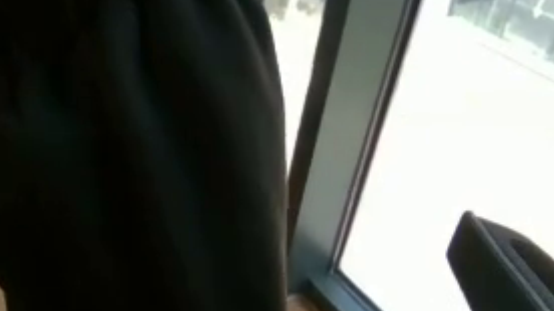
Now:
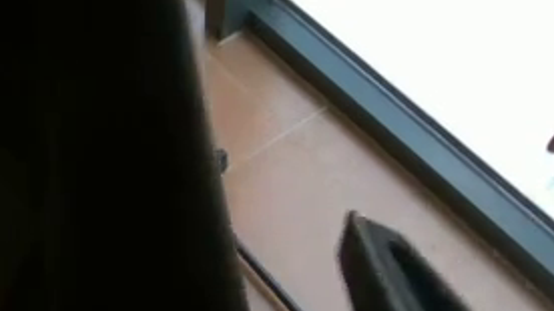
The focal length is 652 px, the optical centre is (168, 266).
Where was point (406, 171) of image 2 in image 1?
out of view
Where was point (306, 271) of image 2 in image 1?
out of view
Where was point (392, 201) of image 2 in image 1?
out of view
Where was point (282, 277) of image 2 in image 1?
out of view
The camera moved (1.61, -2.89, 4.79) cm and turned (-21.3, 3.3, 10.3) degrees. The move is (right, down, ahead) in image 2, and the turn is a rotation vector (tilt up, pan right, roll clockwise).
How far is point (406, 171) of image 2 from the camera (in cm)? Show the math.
Match in image 1: out of view, so can't triangulate
Depth by eye ≈ 135.8 cm
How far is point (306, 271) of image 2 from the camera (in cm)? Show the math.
Match in image 1: out of view, so can't triangulate
Depth by eye ≈ 126.6 cm
